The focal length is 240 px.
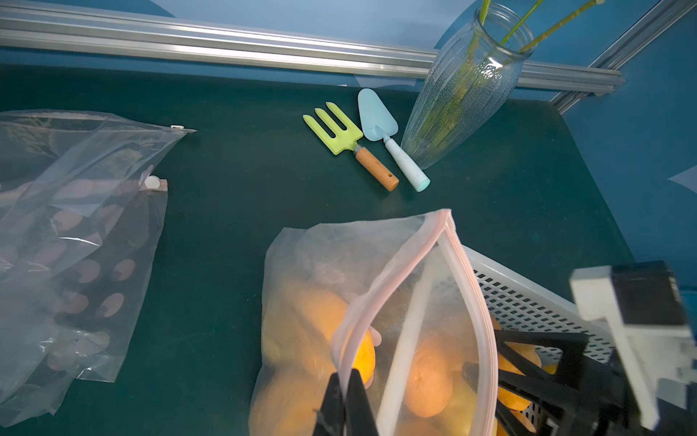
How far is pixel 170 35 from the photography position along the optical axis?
0.300 m

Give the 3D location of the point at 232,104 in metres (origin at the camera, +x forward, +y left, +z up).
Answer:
(0.371, 0.170, 0.184)

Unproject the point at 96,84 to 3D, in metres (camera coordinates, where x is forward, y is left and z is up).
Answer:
(0.331, 0.337, 0.190)

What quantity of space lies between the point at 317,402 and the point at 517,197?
48.7 cm

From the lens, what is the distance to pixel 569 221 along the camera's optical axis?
464 mm

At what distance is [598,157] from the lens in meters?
0.532

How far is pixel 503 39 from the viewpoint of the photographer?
0.263 m

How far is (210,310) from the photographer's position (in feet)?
0.925

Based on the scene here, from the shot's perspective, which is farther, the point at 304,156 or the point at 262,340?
the point at 304,156

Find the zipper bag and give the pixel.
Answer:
(320, 264)

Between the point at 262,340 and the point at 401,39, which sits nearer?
the point at 262,340

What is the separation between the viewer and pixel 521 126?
0.520 m

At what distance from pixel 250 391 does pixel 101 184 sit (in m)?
0.266

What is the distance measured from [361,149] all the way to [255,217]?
0.187 m

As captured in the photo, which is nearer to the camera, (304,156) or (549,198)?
(304,156)

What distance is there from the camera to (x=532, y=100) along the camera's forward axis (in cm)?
55.9

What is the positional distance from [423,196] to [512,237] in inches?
6.82

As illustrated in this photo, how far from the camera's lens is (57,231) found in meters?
0.225
